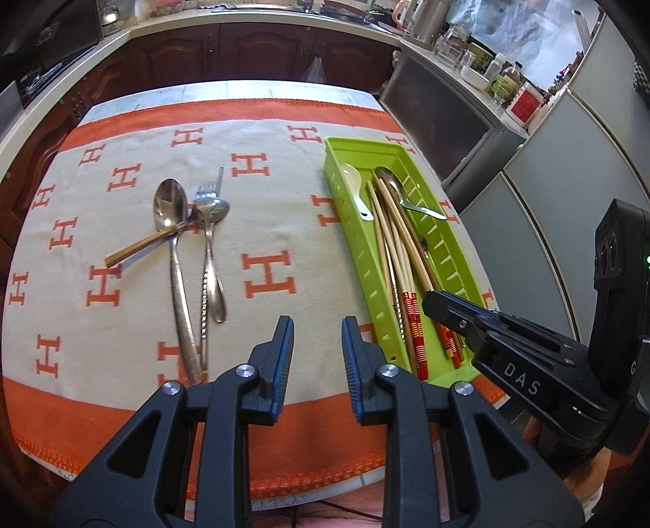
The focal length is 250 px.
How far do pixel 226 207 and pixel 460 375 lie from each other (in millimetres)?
304

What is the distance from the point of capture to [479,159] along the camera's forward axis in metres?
0.578

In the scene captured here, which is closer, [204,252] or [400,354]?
[400,354]

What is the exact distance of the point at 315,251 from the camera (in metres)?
0.253

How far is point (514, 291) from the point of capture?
1.692 feet

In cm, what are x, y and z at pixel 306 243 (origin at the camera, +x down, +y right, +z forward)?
(-1.2, -1.2, 25.5)

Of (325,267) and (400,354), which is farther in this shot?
(325,267)

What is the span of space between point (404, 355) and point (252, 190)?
22.9 cm

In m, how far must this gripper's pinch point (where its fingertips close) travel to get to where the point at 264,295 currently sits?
0.100

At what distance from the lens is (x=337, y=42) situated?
0.716 metres

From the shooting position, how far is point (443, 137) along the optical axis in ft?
2.269

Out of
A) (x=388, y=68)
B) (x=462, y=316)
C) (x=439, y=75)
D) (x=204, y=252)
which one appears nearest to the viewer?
(x=462, y=316)

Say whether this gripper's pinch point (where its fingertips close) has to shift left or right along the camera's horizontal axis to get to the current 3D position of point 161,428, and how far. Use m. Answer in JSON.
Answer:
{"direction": "left", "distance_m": 0.043}

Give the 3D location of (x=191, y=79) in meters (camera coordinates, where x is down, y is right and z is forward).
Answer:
(-0.679, -0.490, 0.698)

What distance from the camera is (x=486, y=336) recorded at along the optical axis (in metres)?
0.095

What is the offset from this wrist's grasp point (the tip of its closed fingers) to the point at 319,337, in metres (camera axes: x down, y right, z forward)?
(0.037, 0.001, 0.081)

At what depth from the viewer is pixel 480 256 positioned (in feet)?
2.072

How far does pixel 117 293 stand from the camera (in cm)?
18.0

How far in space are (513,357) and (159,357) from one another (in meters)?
0.241

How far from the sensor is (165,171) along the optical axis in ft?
0.846

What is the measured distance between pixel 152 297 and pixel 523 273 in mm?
746

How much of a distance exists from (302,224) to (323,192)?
0.183ft

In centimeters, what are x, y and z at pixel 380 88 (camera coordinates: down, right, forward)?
(-77.2, 28.4, 94.7)

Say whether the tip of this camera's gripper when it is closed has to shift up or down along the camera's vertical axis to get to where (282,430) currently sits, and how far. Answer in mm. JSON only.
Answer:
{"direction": "down", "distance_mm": 107}

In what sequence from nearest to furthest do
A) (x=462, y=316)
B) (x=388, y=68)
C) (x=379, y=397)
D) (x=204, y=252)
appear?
(x=379, y=397), (x=462, y=316), (x=204, y=252), (x=388, y=68)

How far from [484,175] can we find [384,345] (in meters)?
0.683

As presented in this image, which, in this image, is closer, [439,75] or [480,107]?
[480,107]
